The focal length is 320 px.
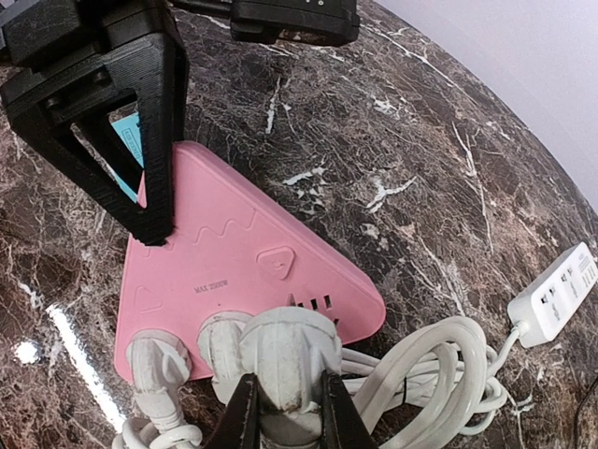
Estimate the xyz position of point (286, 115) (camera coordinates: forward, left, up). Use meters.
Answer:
(0.292, 0.004, 0.104)

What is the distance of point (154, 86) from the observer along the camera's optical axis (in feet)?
0.298

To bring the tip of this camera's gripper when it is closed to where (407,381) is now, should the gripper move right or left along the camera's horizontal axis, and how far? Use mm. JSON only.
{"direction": "right", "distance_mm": 73}

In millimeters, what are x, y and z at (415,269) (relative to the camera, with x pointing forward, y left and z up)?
(243, -100, -36)

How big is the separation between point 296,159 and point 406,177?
4.15 inches

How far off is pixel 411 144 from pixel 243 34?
240 mm

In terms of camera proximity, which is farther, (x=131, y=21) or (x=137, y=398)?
(x=137, y=398)

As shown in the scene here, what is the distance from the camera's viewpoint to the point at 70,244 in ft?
0.658

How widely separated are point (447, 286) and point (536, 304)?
0.091 meters

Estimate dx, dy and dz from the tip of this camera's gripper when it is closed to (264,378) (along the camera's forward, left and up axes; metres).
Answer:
(-0.011, 0.007, 0.009)

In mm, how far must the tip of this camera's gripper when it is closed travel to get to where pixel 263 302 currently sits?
53

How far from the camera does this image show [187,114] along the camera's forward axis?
0.895 feet

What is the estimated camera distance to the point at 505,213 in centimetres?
29.3

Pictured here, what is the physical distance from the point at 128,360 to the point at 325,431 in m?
0.105

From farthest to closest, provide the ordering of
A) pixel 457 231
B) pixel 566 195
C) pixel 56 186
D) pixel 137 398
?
pixel 566 195 → pixel 457 231 → pixel 56 186 → pixel 137 398

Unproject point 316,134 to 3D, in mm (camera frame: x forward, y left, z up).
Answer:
(288, -24, 84)

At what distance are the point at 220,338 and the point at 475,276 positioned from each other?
230 millimetres

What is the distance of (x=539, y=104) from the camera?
376 millimetres

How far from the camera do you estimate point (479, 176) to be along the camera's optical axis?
309 mm

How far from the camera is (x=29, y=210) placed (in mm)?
203

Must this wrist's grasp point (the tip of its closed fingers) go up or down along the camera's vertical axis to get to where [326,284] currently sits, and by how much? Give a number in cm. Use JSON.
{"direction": "up", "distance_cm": 2.5}

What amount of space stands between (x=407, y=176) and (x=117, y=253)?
256 millimetres

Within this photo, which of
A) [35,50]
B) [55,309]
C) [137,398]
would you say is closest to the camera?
[35,50]

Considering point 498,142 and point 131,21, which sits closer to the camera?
point 131,21

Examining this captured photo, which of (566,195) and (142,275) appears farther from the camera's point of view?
(566,195)

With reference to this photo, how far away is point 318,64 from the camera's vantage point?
0.342m

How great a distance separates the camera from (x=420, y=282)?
0.782 ft
